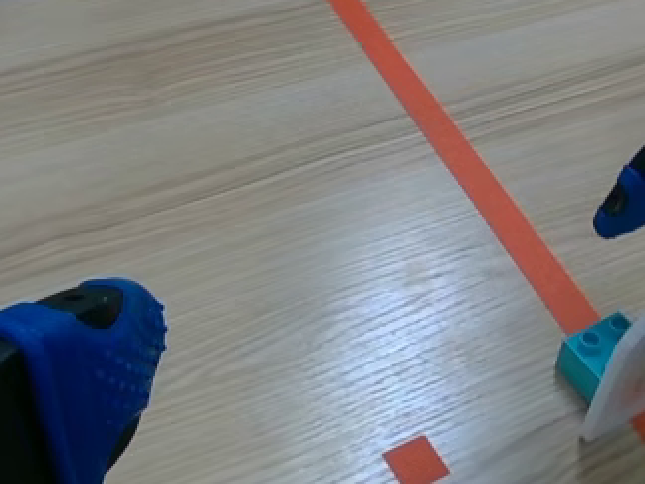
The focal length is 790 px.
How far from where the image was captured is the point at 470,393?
328mm

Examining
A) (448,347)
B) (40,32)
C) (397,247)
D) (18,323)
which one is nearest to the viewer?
(18,323)

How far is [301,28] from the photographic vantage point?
496 millimetres

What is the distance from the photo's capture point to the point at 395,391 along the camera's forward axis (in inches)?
13.00

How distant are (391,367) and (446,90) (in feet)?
0.63

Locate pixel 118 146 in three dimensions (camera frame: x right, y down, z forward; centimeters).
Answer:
(-10.9, -5.1, 43.1)

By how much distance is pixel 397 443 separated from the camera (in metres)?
0.32

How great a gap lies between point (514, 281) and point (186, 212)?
0.544 feet

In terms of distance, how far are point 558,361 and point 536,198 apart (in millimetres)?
104

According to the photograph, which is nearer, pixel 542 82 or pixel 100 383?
pixel 100 383

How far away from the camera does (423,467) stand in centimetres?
30.7

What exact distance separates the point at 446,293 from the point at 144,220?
0.15m

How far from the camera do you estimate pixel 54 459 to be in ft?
0.33

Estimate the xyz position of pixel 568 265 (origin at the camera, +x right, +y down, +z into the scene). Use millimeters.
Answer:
(119, 12, 373)

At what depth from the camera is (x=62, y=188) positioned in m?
0.41

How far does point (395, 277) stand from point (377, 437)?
0.273ft

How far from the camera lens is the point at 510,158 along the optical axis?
42.1 cm

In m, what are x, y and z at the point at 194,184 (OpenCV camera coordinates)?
(-0.066, -0.029, 0.411)

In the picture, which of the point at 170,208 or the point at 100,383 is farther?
the point at 170,208

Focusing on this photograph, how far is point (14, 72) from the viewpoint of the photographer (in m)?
0.47

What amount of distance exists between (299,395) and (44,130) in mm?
219

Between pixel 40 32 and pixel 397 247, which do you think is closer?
pixel 397 247

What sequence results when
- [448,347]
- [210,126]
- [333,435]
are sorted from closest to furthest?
[333,435], [448,347], [210,126]
